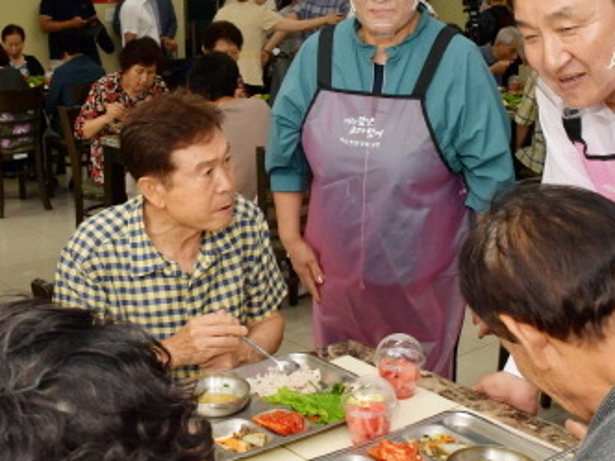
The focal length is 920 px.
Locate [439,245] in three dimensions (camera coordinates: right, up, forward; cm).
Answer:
(36, -4, 251)

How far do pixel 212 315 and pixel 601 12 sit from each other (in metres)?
1.01

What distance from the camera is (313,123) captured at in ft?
8.23

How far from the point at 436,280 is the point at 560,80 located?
951 mm

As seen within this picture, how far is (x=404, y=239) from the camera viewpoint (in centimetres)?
248

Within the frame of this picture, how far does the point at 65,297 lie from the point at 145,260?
0.21 meters

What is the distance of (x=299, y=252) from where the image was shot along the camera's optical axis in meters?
2.63

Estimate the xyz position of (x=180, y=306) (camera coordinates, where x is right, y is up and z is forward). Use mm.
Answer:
(-307, -184, 2238)

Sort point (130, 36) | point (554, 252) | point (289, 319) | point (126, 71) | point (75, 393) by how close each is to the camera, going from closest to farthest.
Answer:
point (75, 393) → point (554, 252) → point (289, 319) → point (126, 71) → point (130, 36)

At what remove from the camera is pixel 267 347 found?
93.3 inches

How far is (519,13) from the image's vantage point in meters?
1.69

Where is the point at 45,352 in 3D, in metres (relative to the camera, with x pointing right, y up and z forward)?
(-0.25, -0.12, 0.88)

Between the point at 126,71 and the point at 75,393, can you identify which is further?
the point at 126,71

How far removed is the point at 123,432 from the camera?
843mm

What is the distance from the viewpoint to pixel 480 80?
240cm

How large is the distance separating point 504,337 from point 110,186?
4.60 metres

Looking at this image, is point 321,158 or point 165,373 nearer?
point 165,373

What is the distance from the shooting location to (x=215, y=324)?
2.02 m

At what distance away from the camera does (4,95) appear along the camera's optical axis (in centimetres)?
617

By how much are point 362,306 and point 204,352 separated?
26.7 inches

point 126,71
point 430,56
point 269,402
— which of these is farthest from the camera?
point 126,71

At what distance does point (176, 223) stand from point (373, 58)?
695mm

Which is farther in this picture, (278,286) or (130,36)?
(130,36)
